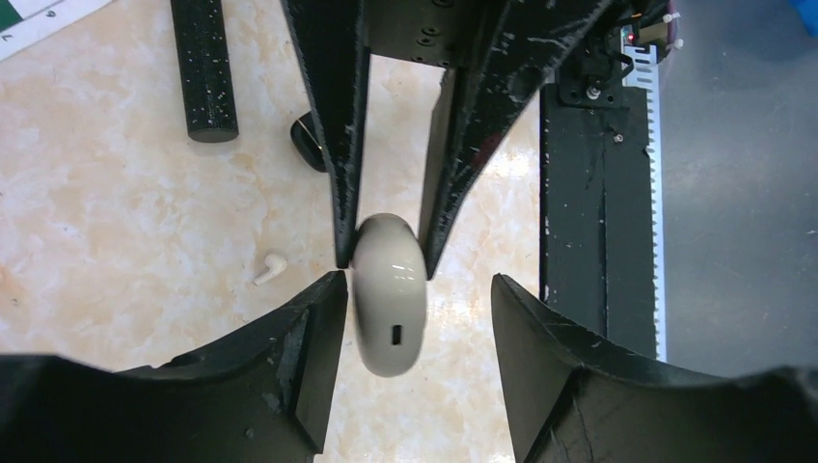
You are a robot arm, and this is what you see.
### What is the separation between the fingertips and the glossy cream oval charging case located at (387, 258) (centimetres)?
2.7cm

